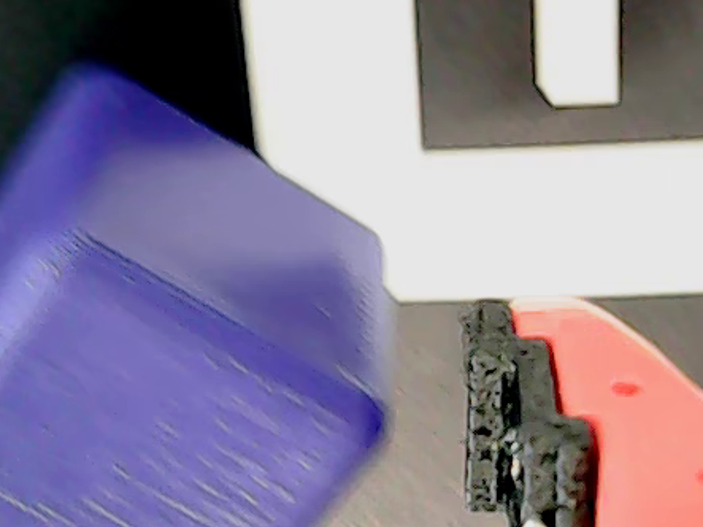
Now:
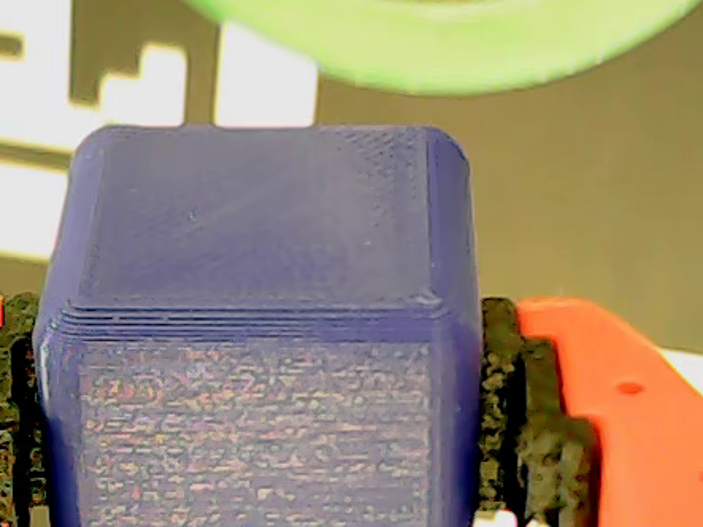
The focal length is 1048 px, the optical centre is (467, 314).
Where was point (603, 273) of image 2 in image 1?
out of view
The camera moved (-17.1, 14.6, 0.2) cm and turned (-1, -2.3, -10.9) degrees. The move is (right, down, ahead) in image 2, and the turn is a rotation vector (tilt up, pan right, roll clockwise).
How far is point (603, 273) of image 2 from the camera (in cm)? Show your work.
Same point in image 1: out of view, so can't triangulate
Depth: about 15.6 cm
